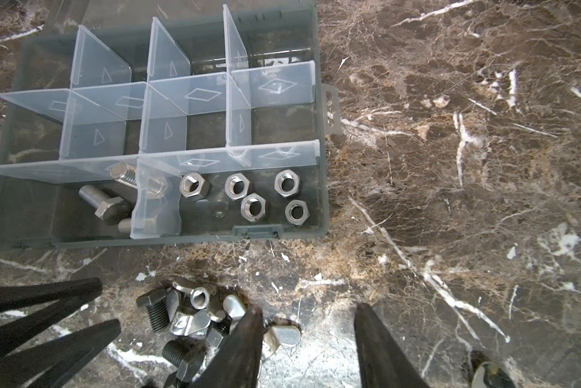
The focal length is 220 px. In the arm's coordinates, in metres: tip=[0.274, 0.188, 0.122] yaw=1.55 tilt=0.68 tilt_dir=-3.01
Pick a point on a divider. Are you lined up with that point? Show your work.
Divider: at (154, 215)
Where the gripper would land if lowered vertically: (321, 275)
Gap right in the image ≈ -0.140 m
Gap up in the image ≈ 0.049 m
Image right, in the arm's axes = (cos(yaw), sin(yaw)) = (cos(1.55), sin(1.55)) = (0.021, 1.000)
Image up, in the arm's axes = (-sin(yaw), cos(yaw)) = (-1.000, 0.021)
Move = gap right × image right + gap up × image up = -0.140 × (0.021, 1.000) + 0.049 × (-1.000, 0.021) = (-0.052, -0.139) m
Target = tip + move = (0.274, 0.188) + (-0.052, -0.139) = (0.222, 0.049) m
Length of the move = √((-0.052)² + (-0.139)²) = 0.148 m
Lined up (within 0.02 m)? 0.148 ≥ 0.02, so no
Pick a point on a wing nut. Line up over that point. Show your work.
Wing nut: at (284, 335)
Where the gripper would land if lowered vertically: (321, 275)
Gap right in the image ≈ -0.033 m
Gap up in the image ≈ -0.046 m
Image right, in the arm's axes = (cos(yaw), sin(yaw)) = (cos(1.55), sin(1.55)) = (0.021, 1.000)
Image up, in the arm's axes = (-sin(yaw), cos(yaw)) = (-1.000, 0.021)
Move = gap right × image right + gap up × image up = -0.033 × (0.021, 1.000) + (-0.046) × (-1.000, 0.021) = (0.045, -0.034) m
Target = tip + move = (0.274, 0.188) + (0.045, -0.034) = (0.319, 0.154) m
Length of the move = √(0.045² + (-0.034)²) = 0.056 m
Lined up before the move (within 0.02 m)? 0.056 ≥ 0.02, so no
